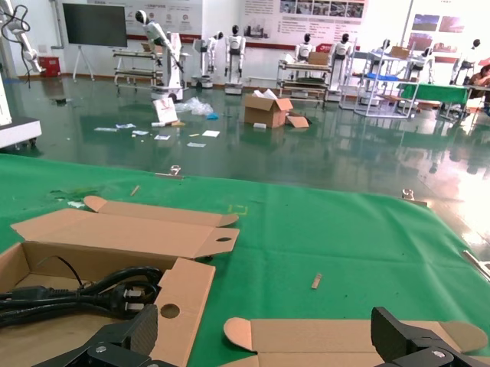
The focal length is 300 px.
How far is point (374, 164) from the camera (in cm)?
323.7
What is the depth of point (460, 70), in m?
5.02
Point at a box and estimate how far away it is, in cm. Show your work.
Location: (268, 111)
Edges: (245, 109), (285, 113)
Size in pixels = sqrt((285 - 245)^2 + (113 - 109)^2) = 40 px
Actual size: about 56.9 cm
Distance = focal length * actual size / size in pixels = 300 * 56.9 / 40 = 426.8 cm
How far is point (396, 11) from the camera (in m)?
5.21
